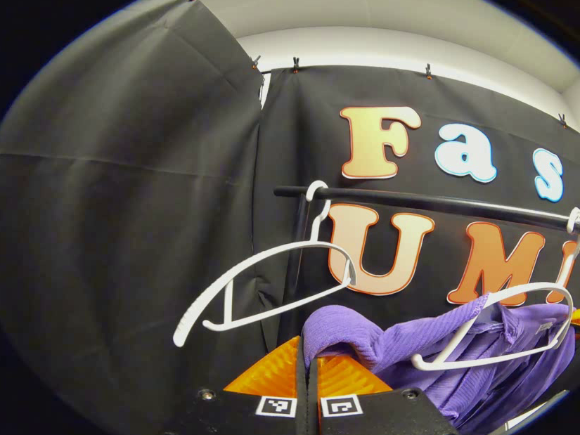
Which is farther out, the black rail @ [465, 209] or point [283, 91]?
Options: the black rail @ [465, 209] | point [283, 91]
point [283, 91]
Distance of point [328, 99] from the lens?
Options: 0.792 m | 1.210 m
0.792 m
how much behind point [304, 395] is point [190, 253]
Options: 0.835 m | 0.468 m
0.468 m
In this picture, how far from the camera is point [325, 141]?
Options: 1.195 m | 0.762 m
0.762 m
the camera and point [214, 293] less than 0.11 m apart?
Options: No | Yes
No
I'd like the distance from the camera to point [339, 377].
Options: 0.080 m | 0.022 m | 0.155 m | 0.042 m
0.080 m
What distance separates the black rail @ [465, 209] from point [283, 91]?
Options: 1.002 m | 0.625 m
1.002 m
I want to know how far point [214, 293] is from point [328, 99].
Options: 1.605 m | 0.508 m | 0.903 m | 2.855 m
0.903 m
